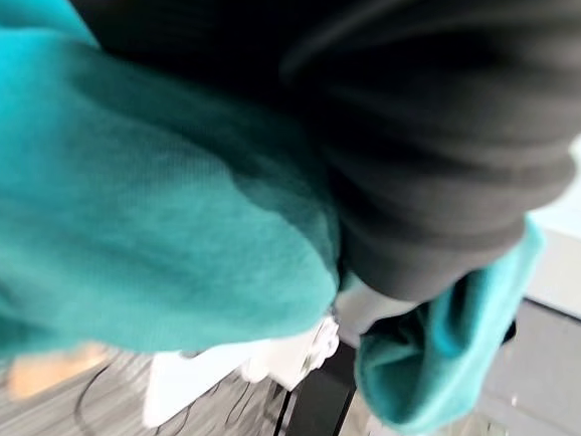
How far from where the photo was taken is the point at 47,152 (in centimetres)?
8.5

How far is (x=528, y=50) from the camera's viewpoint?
67mm

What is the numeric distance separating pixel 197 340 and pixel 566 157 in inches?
4.36

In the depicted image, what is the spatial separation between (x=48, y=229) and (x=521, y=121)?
12.5 centimetres

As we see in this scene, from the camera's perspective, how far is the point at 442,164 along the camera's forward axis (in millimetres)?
80

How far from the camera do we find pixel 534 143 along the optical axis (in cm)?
7.7

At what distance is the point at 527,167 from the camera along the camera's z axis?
0.271ft

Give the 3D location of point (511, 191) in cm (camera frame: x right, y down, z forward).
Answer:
(5.9, -0.7, 8.3)

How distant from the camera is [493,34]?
6.7cm

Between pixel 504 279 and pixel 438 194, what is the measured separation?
47mm

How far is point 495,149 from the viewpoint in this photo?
7.8 centimetres

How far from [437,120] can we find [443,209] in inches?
0.93

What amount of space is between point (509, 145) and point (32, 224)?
128 millimetres

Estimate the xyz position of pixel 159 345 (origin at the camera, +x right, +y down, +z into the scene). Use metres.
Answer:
(-0.040, 0.039, 0.091)

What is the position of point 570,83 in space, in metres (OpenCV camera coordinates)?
(0.063, -0.030, 0.070)

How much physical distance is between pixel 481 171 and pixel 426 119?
2.1 centimetres

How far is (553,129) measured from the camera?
0.076m

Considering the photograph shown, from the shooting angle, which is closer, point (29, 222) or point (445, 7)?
point (445, 7)

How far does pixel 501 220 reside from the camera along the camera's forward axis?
8.9 centimetres
